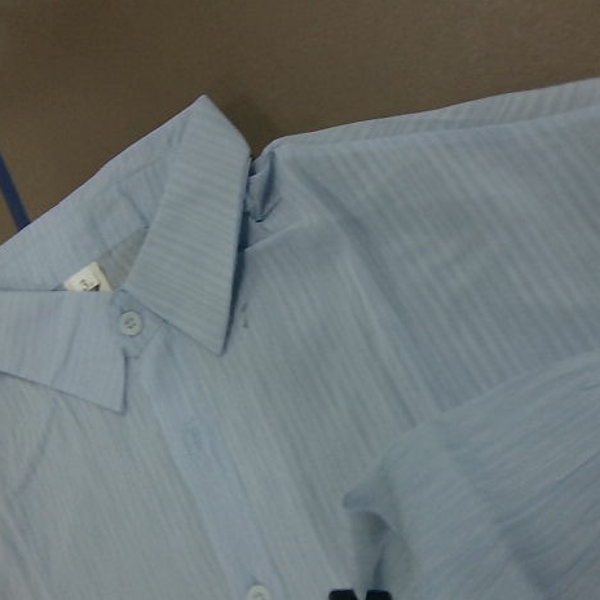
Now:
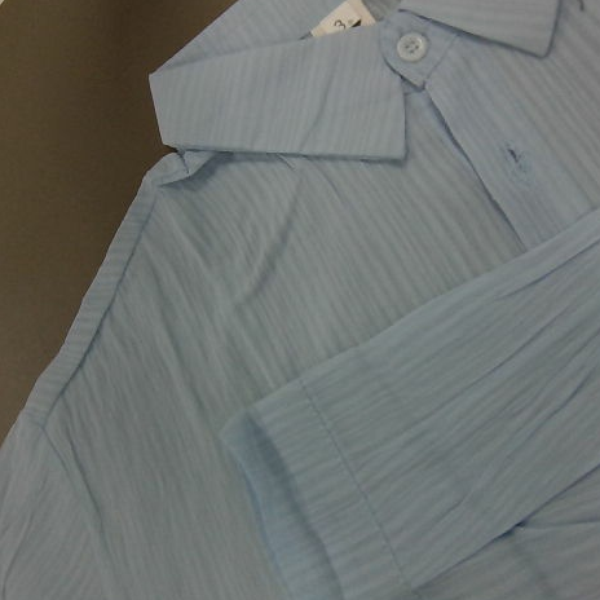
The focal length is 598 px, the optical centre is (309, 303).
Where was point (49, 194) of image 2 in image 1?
out of view
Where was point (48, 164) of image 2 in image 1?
out of view
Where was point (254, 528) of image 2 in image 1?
out of view
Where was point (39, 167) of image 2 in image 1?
out of view
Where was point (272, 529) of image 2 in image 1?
out of view
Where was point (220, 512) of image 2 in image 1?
out of view
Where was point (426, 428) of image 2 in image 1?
out of view
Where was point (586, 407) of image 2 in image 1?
out of view
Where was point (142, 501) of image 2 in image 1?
out of view
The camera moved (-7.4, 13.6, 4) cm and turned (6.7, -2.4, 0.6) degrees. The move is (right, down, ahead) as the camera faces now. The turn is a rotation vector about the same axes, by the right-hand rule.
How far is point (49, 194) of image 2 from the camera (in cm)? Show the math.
Match in image 1: out of view, so can't triangulate
Depth by eye ≈ 32.4 cm
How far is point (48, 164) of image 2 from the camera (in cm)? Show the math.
Match in image 1: out of view, so can't triangulate
Depth by eye ≈ 32.8 cm
